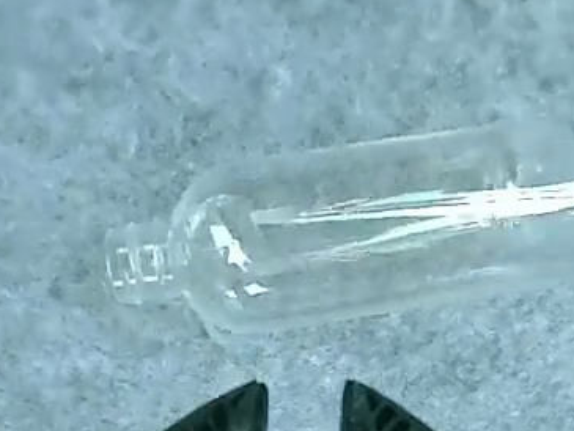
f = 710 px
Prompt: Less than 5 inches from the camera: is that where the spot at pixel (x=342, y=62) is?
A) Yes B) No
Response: B

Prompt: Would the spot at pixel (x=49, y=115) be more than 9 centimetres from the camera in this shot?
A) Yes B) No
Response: A

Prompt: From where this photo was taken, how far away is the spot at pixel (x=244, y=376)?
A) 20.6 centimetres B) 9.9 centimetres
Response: A

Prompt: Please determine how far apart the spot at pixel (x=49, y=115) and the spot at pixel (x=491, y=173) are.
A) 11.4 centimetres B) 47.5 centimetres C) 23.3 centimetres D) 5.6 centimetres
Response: A

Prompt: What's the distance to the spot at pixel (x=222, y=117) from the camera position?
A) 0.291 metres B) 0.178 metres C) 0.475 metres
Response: B

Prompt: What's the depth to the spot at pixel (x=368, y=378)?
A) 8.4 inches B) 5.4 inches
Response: A

